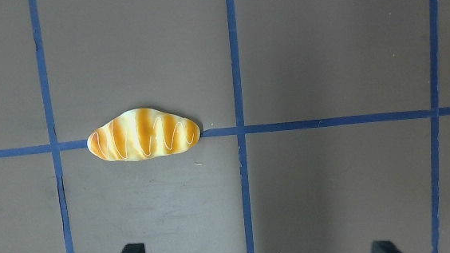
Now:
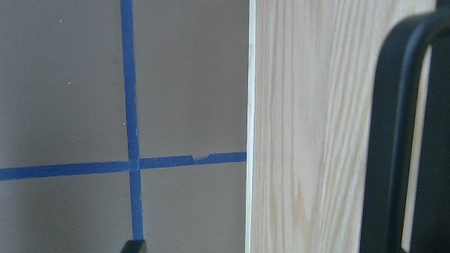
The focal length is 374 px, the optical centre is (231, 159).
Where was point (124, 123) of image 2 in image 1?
[429, 81]
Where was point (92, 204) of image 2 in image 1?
[404, 142]
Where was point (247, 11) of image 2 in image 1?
out of view
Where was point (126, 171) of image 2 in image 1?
[428, 117]
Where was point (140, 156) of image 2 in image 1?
[439, 106]
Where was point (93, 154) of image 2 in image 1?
[406, 105]
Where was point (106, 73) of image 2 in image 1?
[418, 46]
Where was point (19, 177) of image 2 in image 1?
[358, 122]
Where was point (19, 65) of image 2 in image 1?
[363, 46]
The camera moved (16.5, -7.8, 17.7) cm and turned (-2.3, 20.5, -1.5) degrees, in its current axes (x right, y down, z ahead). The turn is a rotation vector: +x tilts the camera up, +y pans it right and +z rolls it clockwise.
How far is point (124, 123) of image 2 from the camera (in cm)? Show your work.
In image 1: (429, 81)
Lens distortion: small
Without the rotation = (429, 81) rotated by (2.3, -20.5, 1.5) degrees = (282, 78)
Shift in x = 282 - 124 = 158 px
Pixels from centre = 282 - 231 = 51 px
Depth = (focal length * move right - pixels from centre * move ahead) / shift = (374 * 16.5 - 51 * 17.7) / 158 = (6171 - 902.7) / 158 = 5268.3 / 158 = 33.3 cm
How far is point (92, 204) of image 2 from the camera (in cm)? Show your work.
In image 1: (404, 142)
Lens distortion: small
Without the rotation = (404, 142) rotated by (2.3, -20.5, 1.5) degrees = (260, 131)
Shift in x = 260 - 92 = 168 px
Pixels from centre = 260 - 231 = 29 px
Depth = (focal length * move right - pixels from centre * move ahead) / shift = (374 * 16.5 - 29 * 17.7) / 168 = (6171 - 513.3) / 168 = 5657.7 / 168 = 33.7 cm
